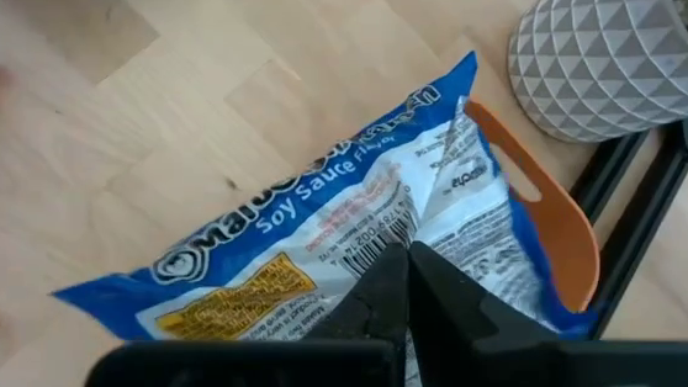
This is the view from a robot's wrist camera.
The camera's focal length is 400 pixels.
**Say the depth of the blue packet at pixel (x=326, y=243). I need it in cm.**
12.3 cm

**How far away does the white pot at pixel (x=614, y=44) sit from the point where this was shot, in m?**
0.232 m

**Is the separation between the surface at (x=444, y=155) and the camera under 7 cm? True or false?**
False

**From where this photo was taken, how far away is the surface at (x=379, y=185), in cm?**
12.4 cm

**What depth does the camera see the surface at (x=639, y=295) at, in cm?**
31.5 cm

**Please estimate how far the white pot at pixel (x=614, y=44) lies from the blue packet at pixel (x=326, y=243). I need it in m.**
0.229 m

